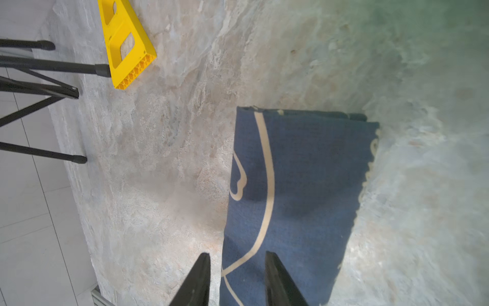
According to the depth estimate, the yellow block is 249 millimeters from the camera.
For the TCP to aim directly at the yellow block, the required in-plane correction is 173 millimeters left and 140 millimeters up.
